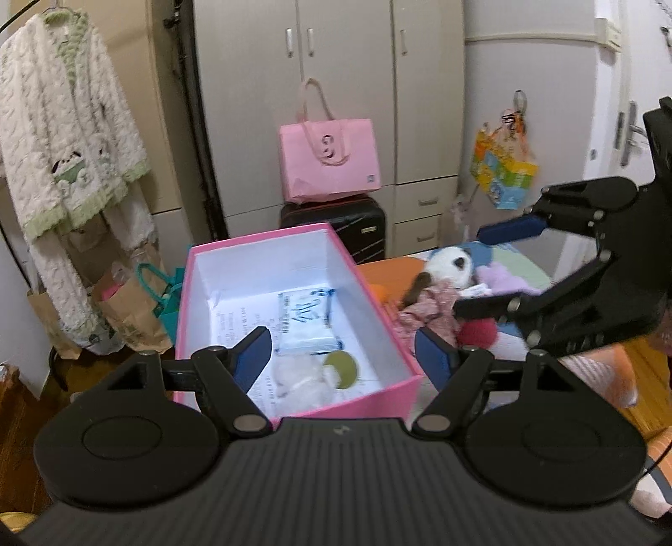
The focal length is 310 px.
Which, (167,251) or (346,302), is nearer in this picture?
(346,302)

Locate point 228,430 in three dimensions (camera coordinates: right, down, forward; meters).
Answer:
(-0.023, 0.036, 0.056)

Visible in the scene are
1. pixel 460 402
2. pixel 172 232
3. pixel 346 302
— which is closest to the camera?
pixel 460 402

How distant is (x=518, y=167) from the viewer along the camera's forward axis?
2.887 ft

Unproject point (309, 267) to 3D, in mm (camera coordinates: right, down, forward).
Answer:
(-47, 12, 486)

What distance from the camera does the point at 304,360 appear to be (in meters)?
0.335

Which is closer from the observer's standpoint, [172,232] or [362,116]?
[362,116]

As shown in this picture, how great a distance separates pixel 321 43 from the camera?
2.897 feet

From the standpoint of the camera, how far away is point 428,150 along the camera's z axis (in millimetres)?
1244

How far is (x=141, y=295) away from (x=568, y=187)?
3.716 feet

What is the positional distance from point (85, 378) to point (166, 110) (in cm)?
121.8

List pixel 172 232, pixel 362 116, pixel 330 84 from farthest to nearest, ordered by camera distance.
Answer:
pixel 172 232, pixel 362 116, pixel 330 84

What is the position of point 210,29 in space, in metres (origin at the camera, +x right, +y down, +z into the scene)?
(-0.414, -0.736, 0.738)

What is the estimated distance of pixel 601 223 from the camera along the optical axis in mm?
141

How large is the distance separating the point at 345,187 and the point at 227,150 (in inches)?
16.80

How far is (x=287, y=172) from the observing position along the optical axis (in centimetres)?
97.7

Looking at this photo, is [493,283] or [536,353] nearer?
[536,353]

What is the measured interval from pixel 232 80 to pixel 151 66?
33.7 cm

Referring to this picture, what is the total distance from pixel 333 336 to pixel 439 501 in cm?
35.6

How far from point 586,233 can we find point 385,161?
1110 millimetres

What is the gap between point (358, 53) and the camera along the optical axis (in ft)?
3.077

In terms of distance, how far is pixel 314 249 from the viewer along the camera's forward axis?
0.472 metres

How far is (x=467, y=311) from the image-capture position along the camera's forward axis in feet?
0.597
